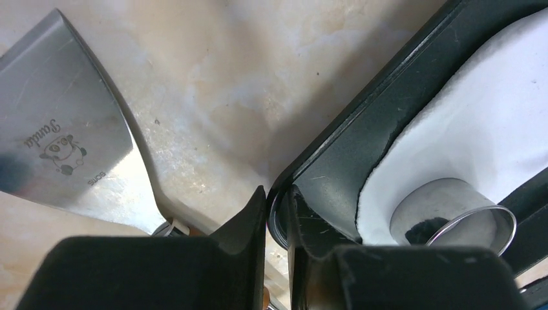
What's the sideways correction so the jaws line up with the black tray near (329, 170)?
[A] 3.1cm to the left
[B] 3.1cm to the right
[B] 3.1cm to the right
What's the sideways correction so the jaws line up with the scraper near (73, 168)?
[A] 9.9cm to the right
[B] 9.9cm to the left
[B] 9.9cm to the left
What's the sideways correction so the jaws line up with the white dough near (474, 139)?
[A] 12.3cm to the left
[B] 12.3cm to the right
[B] 12.3cm to the right
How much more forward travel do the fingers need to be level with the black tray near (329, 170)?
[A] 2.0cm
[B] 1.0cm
[A] 2.0cm
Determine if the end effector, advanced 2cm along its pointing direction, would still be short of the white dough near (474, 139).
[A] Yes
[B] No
[A] Yes
